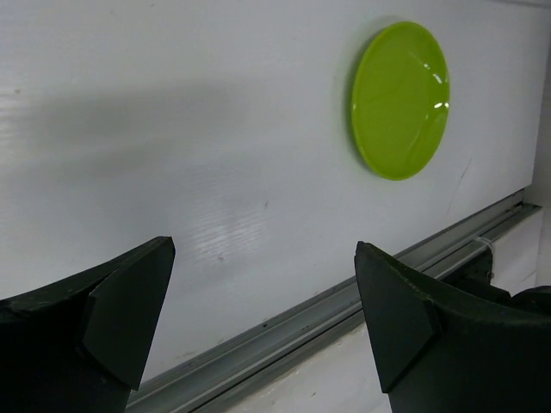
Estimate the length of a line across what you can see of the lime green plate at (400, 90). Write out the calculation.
Physical span ≈ 15.1 cm
Opposite edges: (400, 22), (400, 179)
Span in pixels = 179 - 22 = 157 px
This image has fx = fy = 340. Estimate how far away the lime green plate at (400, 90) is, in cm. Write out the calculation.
Distance from the camera = focal length · physical span / span in pixels = 340 · 15.1 / 157 = 32.7 cm
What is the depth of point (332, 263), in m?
0.35
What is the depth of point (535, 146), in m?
0.59
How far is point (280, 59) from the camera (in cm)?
26.5
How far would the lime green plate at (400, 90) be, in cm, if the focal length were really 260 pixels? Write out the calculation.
Distance from the camera = focal length · physical span / span in pixels = 260 · 15.1 / 157 = 25.0 cm
